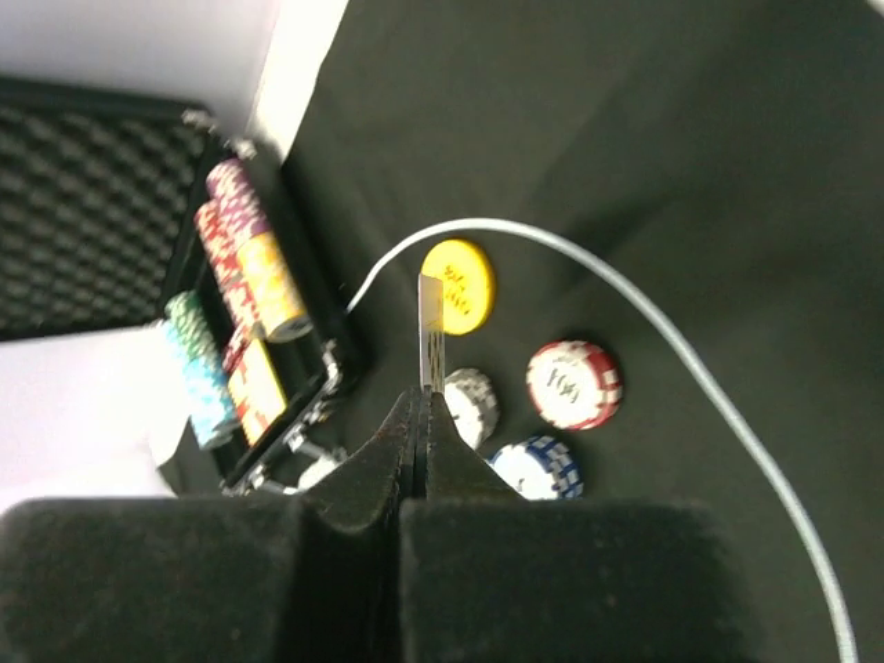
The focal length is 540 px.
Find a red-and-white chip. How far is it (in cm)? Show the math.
Pixel: (575, 387)
Edge pixels: (528, 385), (620, 385)
Size in the image = 620 - 528 = 92 px
Actual size ≈ 4.3 cm
Distance = focal length × actual size / size in the image = 540 × 4.3 / 92 = 25.2 cm
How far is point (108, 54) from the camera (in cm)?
34.9
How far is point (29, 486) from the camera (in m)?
0.83
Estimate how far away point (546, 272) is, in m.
0.25
